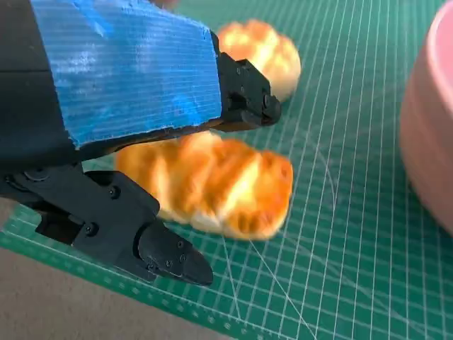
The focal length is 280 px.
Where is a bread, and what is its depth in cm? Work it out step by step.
Location: (255, 42)
Endpoints: (230, 24), (297, 81)
Apparent span = √((297 - 230)² + (81 - 24)²) = 88 px
True span ≈ 7.0 cm
Depth = focal length · true span / apparent span = 280 · 7.0 / 88 = 22.3 cm
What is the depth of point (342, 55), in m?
0.28
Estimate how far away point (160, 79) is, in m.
0.07
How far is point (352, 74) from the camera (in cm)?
26.2
